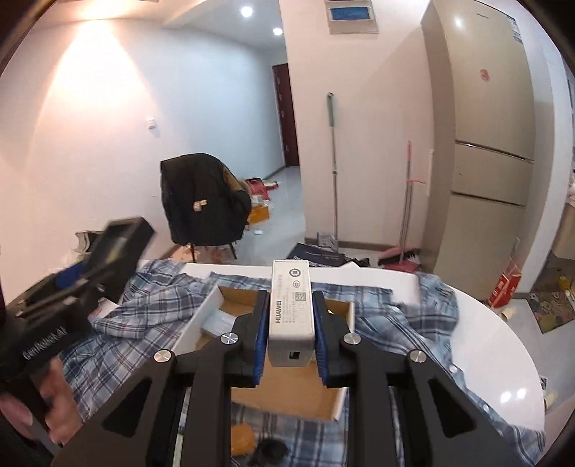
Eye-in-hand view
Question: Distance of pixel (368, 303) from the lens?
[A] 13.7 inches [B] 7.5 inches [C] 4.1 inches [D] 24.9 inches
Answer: A

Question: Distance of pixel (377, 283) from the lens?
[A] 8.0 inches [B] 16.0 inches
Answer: B

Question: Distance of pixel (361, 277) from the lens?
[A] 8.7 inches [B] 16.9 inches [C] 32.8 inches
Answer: B

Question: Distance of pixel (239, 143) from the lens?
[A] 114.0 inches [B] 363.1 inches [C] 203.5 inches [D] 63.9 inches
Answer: A

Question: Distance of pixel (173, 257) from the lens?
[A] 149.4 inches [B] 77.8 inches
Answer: B

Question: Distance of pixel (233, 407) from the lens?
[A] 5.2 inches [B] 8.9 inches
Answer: B

